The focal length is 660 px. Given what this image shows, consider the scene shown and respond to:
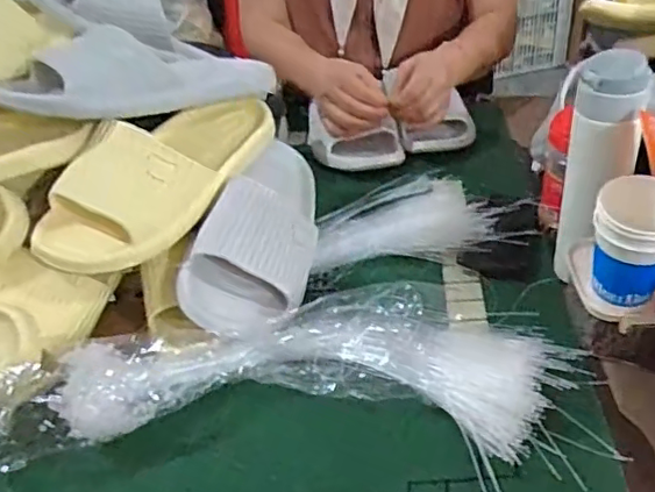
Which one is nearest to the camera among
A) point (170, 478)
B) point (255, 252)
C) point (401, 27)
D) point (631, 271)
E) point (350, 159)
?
point (631, 271)

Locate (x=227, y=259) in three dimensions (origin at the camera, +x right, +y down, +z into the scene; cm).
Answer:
(-8.9, 1.6, 63.8)

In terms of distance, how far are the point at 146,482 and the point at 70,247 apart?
22.1 cm

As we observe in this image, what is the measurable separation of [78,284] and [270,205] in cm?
18.1

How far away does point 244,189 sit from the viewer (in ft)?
2.141

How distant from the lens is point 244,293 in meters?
0.630

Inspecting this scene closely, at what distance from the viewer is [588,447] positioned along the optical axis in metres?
0.480

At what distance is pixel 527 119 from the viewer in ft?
3.337

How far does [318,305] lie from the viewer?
0.589 m

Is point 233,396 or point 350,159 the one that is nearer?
point 233,396

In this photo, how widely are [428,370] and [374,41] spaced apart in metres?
0.742

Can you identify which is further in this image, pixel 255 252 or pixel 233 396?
pixel 255 252

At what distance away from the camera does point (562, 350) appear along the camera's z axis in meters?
0.575

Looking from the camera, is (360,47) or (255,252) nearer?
(255,252)

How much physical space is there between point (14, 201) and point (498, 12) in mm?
773

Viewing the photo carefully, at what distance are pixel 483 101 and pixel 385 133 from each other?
27.4cm

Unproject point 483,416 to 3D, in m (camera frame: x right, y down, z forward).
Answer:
(0.126, 0.139, 0.510)

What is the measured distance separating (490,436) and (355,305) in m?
0.167

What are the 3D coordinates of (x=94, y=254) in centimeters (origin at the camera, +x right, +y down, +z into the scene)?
(-20.4, 1.1, 64.3)

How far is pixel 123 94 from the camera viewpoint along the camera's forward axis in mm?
668

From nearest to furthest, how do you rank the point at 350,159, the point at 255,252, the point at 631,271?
the point at 631,271 < the point at 255,252 < the point at 350,159

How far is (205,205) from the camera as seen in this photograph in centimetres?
66.3

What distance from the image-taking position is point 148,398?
54.5 centimetres
